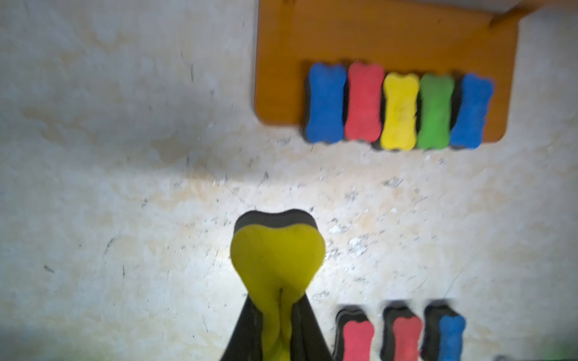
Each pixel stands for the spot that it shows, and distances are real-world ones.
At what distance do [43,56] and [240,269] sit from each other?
294 millimetres

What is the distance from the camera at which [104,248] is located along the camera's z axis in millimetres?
216

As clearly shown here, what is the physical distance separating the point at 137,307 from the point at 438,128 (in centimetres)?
37.0

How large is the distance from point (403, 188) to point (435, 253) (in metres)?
0.09

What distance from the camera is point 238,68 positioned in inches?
8.49

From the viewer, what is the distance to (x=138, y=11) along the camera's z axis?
20.4 centimetres

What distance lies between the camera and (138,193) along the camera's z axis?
216 millimetres

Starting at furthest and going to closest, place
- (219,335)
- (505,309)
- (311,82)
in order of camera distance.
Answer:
(505,309) > (219,335) > (311,82)

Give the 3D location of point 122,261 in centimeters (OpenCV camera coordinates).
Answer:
(-17.0, 8.1, 21.9)

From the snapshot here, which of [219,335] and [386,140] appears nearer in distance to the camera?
[386,140]

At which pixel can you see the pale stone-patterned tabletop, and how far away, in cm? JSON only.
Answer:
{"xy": [94, 219], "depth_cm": 21.3}

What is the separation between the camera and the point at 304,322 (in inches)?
2.68

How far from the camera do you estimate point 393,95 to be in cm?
19.8

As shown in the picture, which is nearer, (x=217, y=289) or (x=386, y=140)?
(x=386, y=140)

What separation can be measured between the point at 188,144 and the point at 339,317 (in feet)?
0.85

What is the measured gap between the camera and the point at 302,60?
214mm

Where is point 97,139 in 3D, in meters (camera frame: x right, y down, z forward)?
(-0.189, -0.041, 0.209)

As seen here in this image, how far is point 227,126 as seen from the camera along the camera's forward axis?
21.9 centimetres
